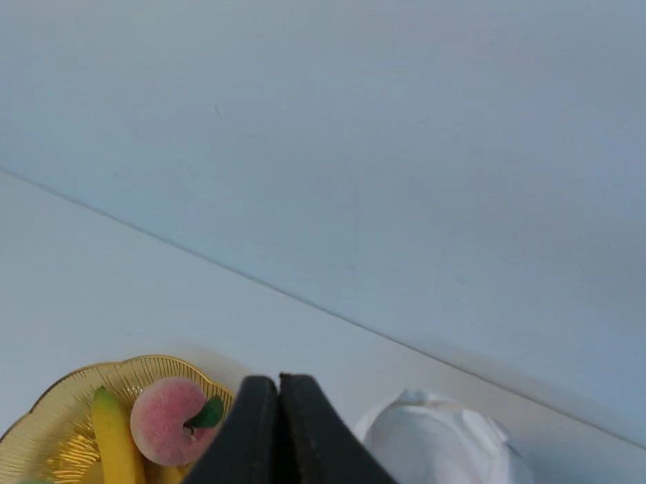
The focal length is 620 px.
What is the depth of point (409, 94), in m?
0.364
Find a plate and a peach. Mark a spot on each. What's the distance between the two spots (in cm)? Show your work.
Plate: pixel (60, 427), depth ≈ 52.4 cm
Peach: pixel (165, 421), depth ≈ 49.7 cm
Gap in the image plane ≈ 9.2 cm
Depth gap = 52.4 − 49.7 = 2.7 cm
Total distance = √(gap in the image plane² + depth gap²) = √(9.2² + 2.7²) = 9.6 cm
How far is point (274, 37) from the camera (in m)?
0.376
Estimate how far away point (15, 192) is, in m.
0.719
